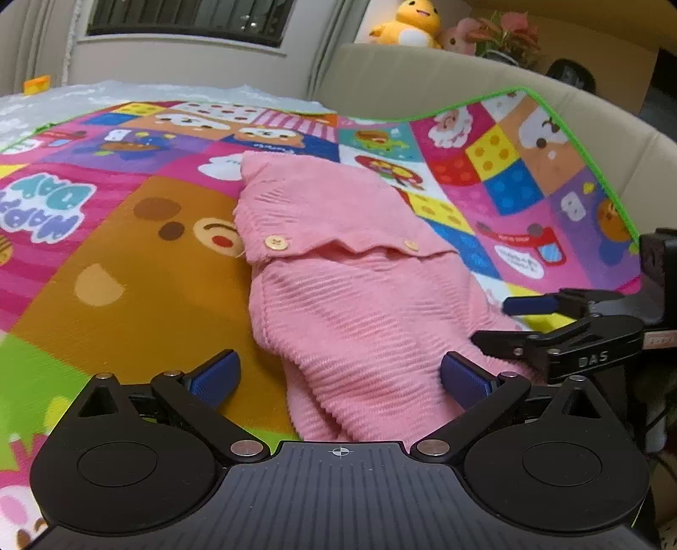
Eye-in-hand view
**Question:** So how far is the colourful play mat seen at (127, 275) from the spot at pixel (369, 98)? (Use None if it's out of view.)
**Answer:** about 97.6 cm

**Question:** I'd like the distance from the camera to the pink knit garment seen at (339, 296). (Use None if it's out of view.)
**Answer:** about 15.1 cm

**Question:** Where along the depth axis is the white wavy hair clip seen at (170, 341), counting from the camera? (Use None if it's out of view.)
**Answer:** None

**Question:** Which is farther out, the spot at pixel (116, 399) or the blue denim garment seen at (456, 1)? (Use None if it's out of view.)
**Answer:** None

